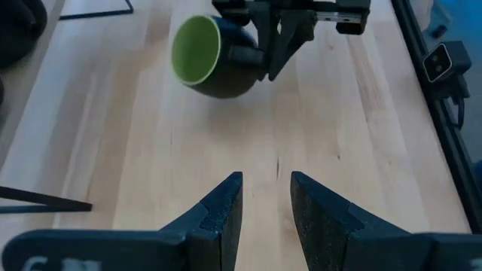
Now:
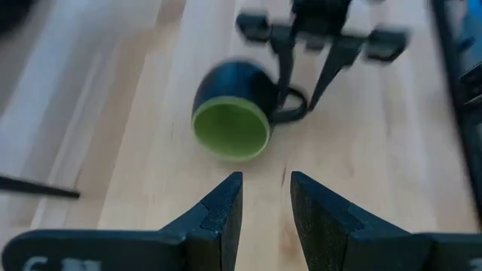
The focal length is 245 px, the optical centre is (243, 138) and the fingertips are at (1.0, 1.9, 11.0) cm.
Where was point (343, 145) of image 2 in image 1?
[328, 132]
